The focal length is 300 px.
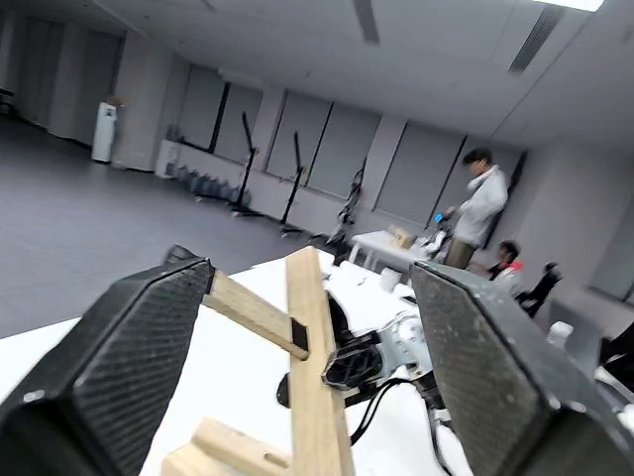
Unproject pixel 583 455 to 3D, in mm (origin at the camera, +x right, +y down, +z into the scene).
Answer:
(40, 31, 45)

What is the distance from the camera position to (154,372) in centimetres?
6.7

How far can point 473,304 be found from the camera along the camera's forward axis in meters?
0.065

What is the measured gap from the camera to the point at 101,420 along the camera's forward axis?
0.166 feet

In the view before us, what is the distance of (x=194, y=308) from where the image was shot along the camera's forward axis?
89 mm

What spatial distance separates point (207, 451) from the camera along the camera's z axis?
33.4cm

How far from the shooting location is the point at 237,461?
329 millimetres

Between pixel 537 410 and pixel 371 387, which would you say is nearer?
pixel 537 410

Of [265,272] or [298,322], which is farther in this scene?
[265,272]

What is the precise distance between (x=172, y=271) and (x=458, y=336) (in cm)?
7.3

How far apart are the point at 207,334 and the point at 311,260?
338 mm

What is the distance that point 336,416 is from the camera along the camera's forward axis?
243 mm

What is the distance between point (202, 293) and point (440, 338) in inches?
2.80

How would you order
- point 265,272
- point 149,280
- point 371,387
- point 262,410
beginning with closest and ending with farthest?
1. point 149,280
2. point 371,387
3. point 262,410
4. point 265,272

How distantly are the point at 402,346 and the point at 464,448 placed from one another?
0.879 ft

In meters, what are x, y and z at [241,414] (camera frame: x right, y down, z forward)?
(-0.110, 0.232, 0.435)

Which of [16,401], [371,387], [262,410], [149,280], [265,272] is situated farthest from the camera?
[265,272]

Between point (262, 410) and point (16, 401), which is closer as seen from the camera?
point (16, 401)

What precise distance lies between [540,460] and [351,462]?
0.726 feet

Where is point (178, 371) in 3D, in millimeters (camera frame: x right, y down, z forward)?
(-37, 31, 80)

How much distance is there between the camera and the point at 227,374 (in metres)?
0.504

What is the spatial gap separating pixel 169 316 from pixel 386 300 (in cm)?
113.6

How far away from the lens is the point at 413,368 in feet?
1.060
